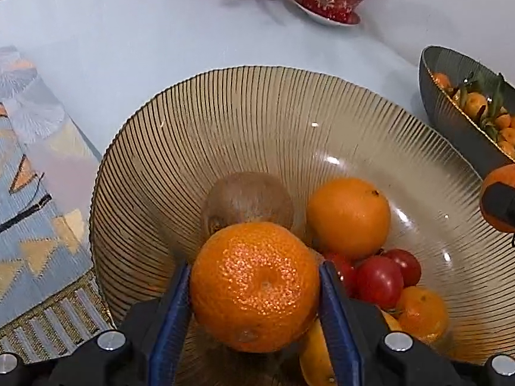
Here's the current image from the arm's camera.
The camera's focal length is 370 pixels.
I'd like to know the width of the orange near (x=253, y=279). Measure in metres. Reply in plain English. In reality, the orange near (x=253, y=279) is 0.040 metres wide.
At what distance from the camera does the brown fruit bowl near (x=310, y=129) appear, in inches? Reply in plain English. In this image, the depth of the brown fruit bowl near (x=310, y=129) is roughly 11.2 inches.
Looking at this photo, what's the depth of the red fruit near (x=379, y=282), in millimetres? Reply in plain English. The red fruit near (x=379, y=282) lies at roughly 193 millimetres from the camera.
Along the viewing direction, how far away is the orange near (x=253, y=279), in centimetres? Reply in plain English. The range from the camera to the orange near (x=253, y=279) is 10.4 centimetres.
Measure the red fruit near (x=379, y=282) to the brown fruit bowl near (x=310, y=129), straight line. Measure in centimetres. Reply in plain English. The real-world distance between the red fruit near (x=379, y=282) and the brown fruit bowl near (x=310, y=129) is approximately 13.6 centimetres.
